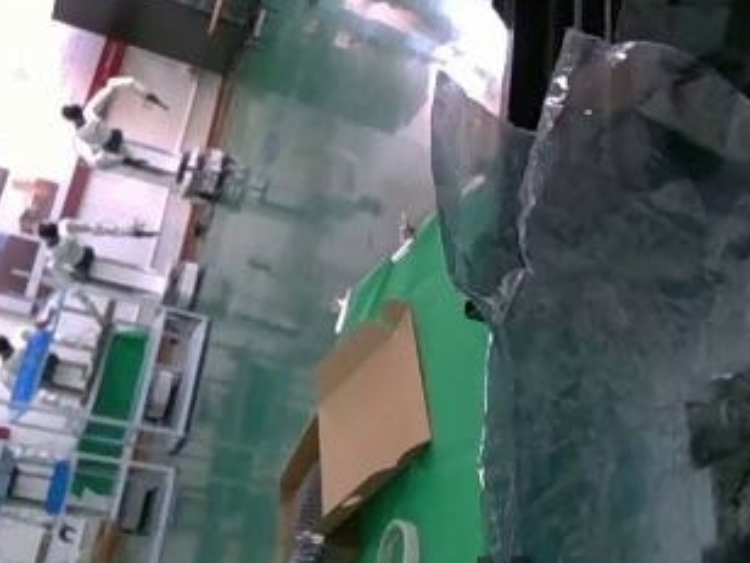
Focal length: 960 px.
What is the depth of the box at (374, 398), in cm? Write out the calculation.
Actual size ~ 33.3 cm
Edge pixels: (324, 554), (405, 306)
Size in the image = sqrt((405 - 324)**2 + (554 - 306)**2) = 261 px
Distance from the camera = focal length * actual size / size in the image = 960 * 33.3 / 261 = 122.5 cm
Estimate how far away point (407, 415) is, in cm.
115.0
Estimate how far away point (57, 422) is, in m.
6.29
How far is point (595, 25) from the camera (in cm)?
69.6
